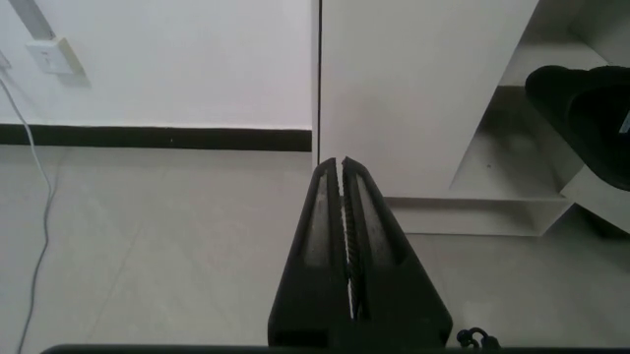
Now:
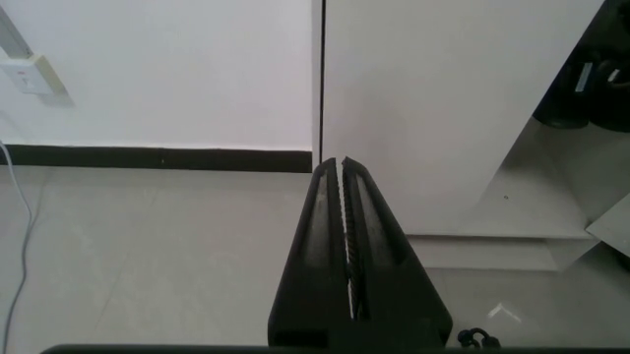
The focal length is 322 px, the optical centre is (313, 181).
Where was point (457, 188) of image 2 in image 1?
[440, 148]
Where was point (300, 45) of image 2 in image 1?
[300, 27]
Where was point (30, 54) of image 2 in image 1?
[53, 36]
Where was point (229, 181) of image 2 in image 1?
[234, 158]
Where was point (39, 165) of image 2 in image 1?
[55, 145]
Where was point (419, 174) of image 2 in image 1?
[406, 134]
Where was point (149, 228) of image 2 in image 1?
[160, 200]
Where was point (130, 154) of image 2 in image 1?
[141, 134]
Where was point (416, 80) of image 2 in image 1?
[400, 44]
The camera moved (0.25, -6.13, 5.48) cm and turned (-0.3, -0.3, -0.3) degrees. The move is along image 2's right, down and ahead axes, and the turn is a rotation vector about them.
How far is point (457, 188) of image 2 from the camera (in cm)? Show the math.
Same point in image 1: (440, 148)
Lens distortion: small
Without the rotation = (440, 148) rotated by (0.3, 0.3, 0.3) degrees = (442, 147)
Shift in y = 147 - 188 = -41 px
Pixels from centre = 147 - 181 = -34 px
Depth = (focal length * move down - pixels from centre * move ahead) / shift = (322 * (-6.13) - (-34) * 5.48) / (-41) = (-1973.86 - (-186.32)) / (-41) = -1787.54 / (-41) = 43.6 cm
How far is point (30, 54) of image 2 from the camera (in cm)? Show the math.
Same point in image 1: (53, 36)
Lens distortion: small
Without the rotation = (53, 36) rotated by (0.3, 0.3, 0.3) degrees = (56, 33)
Shift in x = 56 - 30 = 26 px
Pixels from centre = 56 - 313 = -257 px
Depth = (focal length * move right - pixels from centre * move ahead) / shift = (322 * 0.25 - (-257) * 5.48) / 26 = (80.5 - (-1408.36)) / 26 = 1488.86 / 26 = 57.3 cm
